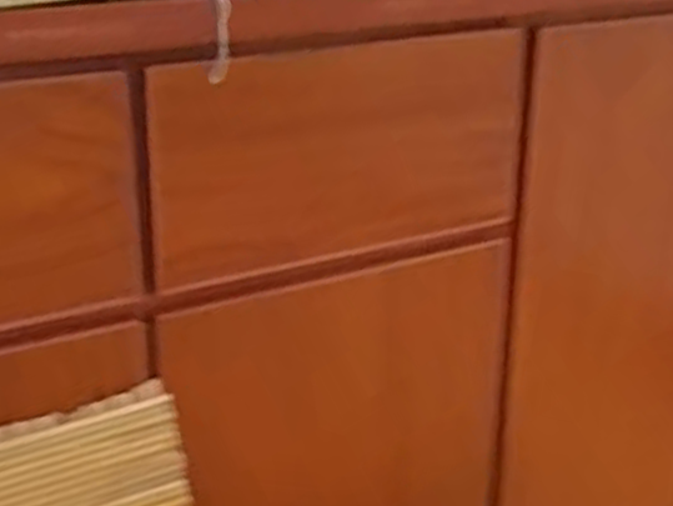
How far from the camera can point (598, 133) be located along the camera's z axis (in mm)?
962

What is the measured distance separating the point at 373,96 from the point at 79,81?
272 millimetres

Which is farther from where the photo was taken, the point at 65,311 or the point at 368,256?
the point at 368,256

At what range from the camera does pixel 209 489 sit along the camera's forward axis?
86.6cm

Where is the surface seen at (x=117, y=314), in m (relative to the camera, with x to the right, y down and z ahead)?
(-0.183, 0.051, 0.767)

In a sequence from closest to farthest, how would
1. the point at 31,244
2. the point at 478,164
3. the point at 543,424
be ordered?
the point at 31,244, the point at 478,164, the point at 543,424

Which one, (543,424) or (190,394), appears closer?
(190,394)

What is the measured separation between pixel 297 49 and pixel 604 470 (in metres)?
0.619

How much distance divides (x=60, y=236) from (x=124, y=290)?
74mm

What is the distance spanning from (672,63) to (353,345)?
0.434m

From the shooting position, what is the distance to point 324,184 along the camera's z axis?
0.840m

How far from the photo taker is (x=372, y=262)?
0.893m

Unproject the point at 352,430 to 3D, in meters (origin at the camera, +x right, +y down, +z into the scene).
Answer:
(0.014, 0.171, 0.918)

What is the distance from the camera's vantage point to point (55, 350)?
74.8 centimetres

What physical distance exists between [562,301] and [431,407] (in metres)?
0.179

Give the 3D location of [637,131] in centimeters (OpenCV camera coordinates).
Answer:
(30.0, -12.4, 98.0)

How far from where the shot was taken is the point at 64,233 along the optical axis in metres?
0.723

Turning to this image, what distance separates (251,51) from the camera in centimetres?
75.3

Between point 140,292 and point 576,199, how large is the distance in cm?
45.8

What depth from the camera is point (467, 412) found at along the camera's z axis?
0.976 m

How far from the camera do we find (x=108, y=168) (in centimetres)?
72.3

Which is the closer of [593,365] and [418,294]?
[418,294]

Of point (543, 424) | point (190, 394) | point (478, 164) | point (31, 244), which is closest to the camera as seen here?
point (31, 244)
